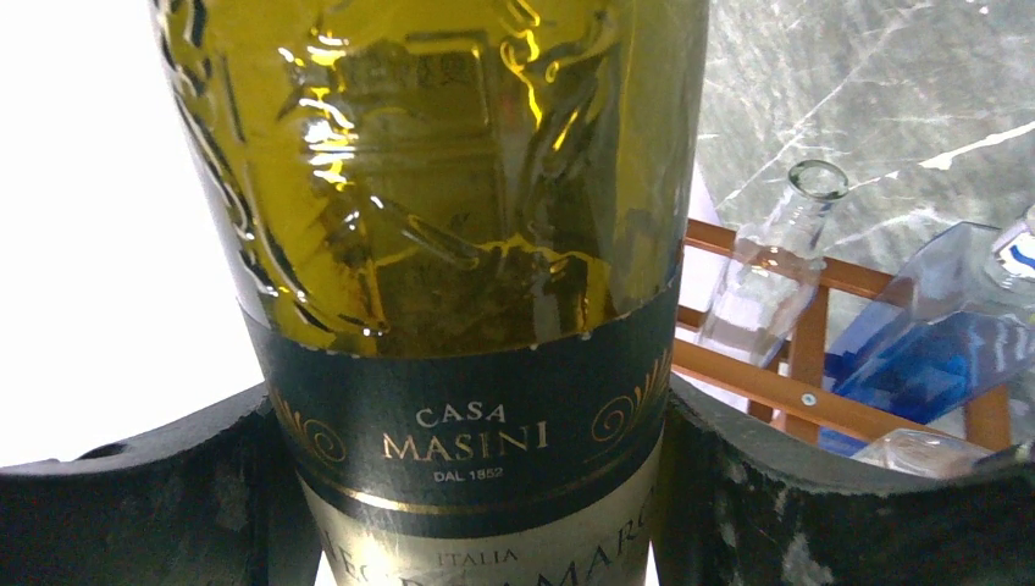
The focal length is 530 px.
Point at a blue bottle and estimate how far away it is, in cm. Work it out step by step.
Pixel: (936, 342)
Endpoints: (910, 260), (981, 393)
Apparent size = sqrt((981 - 910)**2 + (393 - 260)**2) = 151 px
Real size ~ 8.8 cm
Distance from the camera = focal length * real size / apparent size = 530 * 8.8 / 151 = 30.9 cm
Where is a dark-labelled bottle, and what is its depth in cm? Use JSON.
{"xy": [443, 143], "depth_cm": 5.5}
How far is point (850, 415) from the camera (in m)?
0.313
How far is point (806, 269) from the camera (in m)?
0.311
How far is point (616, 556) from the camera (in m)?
0.093
